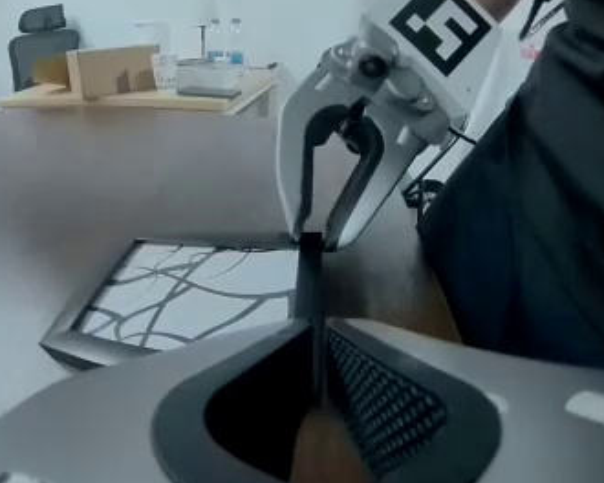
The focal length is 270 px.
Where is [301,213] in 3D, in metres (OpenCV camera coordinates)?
(-0.001, -0.018, 0.173)

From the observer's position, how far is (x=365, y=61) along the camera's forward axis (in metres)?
0.147

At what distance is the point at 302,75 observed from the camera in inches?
52.24

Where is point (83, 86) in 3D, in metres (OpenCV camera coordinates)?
(-0.583, -0.375, 0.544)

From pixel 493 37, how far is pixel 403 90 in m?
0.074

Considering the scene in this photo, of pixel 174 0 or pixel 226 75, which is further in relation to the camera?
pixel 174 0

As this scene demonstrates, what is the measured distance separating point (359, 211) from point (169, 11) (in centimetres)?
173.6

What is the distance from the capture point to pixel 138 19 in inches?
44.95

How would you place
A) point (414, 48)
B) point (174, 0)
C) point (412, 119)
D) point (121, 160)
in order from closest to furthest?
point (414, 48), point (412, 119), point (121, 160), point (174, 0)

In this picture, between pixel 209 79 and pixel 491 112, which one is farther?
pixel 491 112

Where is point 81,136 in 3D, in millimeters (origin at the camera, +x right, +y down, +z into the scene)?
(-366, -157, 365)

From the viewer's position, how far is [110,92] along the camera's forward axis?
0.604 m

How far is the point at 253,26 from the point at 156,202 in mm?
1427

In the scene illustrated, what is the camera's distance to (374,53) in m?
0.141

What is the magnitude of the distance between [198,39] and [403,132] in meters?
1.604

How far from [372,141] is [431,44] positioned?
7.6cm

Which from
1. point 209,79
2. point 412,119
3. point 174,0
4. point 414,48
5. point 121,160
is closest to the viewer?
point 414,48

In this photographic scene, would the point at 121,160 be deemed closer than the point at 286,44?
Yes

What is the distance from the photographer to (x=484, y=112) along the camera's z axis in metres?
1.289

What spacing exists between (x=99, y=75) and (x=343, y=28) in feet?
3.861

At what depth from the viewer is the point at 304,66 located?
1296 millimetres

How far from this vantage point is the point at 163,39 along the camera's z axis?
87.9cm

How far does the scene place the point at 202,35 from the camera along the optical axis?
0.999 m
